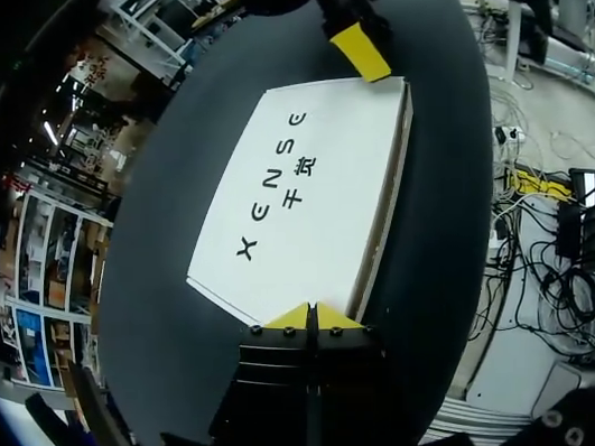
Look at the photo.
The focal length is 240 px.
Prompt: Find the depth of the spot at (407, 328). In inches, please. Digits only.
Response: 5.4

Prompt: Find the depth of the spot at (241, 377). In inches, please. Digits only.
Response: 2.6

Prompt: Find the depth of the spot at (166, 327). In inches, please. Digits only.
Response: 10.5

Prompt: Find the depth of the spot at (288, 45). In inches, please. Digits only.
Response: 13.0

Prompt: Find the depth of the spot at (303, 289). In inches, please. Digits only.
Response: 4.9

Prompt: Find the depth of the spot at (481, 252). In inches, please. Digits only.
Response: 4.9

